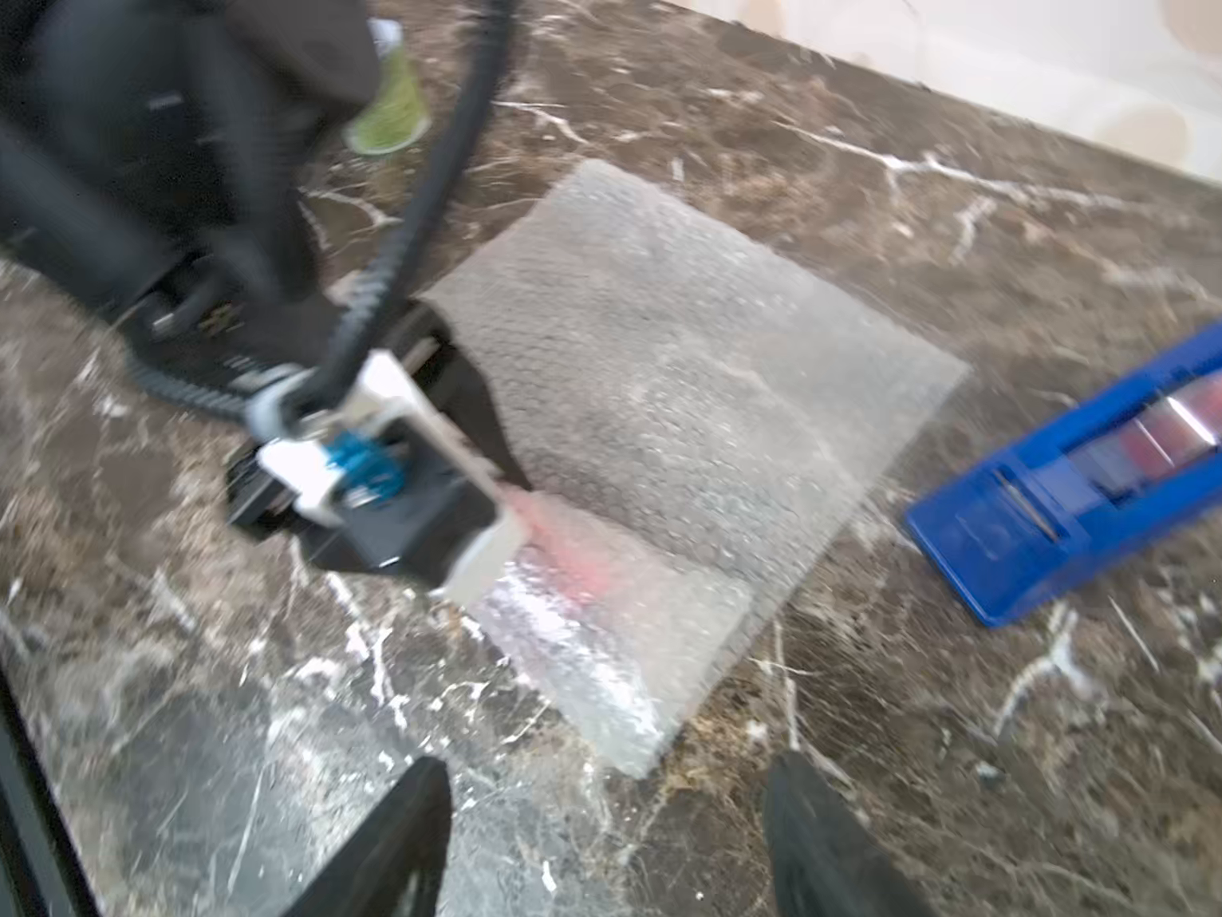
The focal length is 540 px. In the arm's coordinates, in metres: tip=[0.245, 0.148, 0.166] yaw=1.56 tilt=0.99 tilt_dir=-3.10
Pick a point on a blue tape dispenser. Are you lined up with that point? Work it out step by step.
Blue tape dispenser: pixel (1136, 466)
Going straight down, the gripper lands at: (640, 800)
Error right in the image ~ 0.204 m
Error up in the image ~ 0.108 m
Image right, in the arm's axes = (cos(yaw), sin(yaw)) = (cos(1.56), sin(1.56)) = (0.011, 1.000)
Image up, in the arm's axes = (-sin(yaw), cos(yaw)) = (-1.000, 0.011)
Move = error right * image right + error up * image up = 0.204 * (0.011, 1.000) + 0.108 * (-1.000, 0.011) = (-0.106, 0.205) m
Target = tip + move = (0.245, 0.148) + (-0.106, 0.205) = (0.139, 0.353) m
Length of the move = sqrt((-0.106)**2 + 0.205**2) = 0.231 m
Lined up (within 0.02 m)? 0.231 >= 0.02, so no
